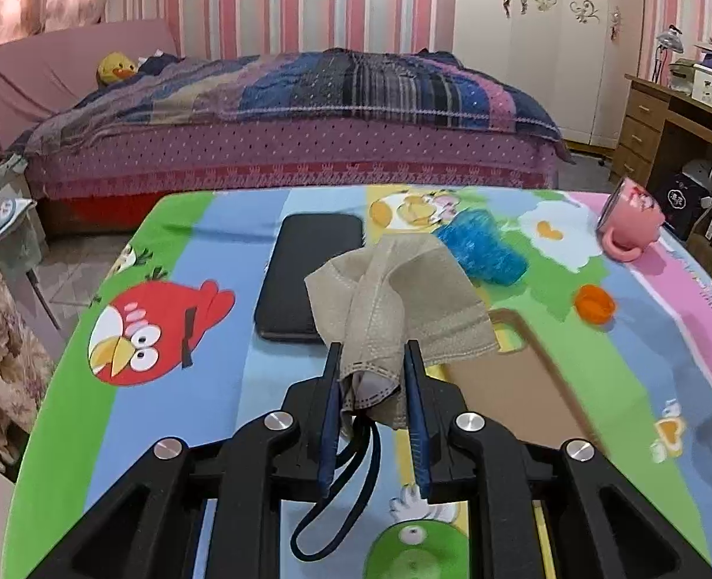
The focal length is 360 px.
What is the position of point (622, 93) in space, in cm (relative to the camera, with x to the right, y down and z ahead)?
(205.2, -147.9, 192.7)

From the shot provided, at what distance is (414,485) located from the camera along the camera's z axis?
0.18m

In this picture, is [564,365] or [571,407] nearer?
[571,407]

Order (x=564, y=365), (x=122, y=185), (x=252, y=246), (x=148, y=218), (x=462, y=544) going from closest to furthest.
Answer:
1. (x=462, y=544)
2. (x=564, y=365)
3. (x=252, y=246)
4. (x=148, y=218)
5. (x=122, y=185)

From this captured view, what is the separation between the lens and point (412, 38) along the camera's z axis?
2347mm

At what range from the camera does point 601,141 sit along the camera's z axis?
2.20 meters

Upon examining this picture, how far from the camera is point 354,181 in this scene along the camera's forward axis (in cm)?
107.1

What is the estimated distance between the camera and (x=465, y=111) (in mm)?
940

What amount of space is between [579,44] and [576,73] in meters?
0.23

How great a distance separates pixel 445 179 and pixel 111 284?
976 mm

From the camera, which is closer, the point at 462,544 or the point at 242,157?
the point at 462,544

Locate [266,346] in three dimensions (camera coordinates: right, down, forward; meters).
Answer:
(-0.064, 0.041, 0.253)

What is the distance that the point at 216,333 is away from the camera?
0.854 feet

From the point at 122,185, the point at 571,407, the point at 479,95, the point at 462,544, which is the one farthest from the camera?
the point at 122,185

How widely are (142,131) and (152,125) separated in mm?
46

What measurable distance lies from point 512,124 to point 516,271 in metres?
0.87

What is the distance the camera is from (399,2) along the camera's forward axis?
2154mm

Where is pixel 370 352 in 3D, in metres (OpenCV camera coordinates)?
(0.005, 0.020, 0.114)

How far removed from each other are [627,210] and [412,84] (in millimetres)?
852

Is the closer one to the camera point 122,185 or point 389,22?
point 122,185

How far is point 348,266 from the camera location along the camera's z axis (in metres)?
0.16

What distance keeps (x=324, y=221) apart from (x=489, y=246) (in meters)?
0.16

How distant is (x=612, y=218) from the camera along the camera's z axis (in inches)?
13.05
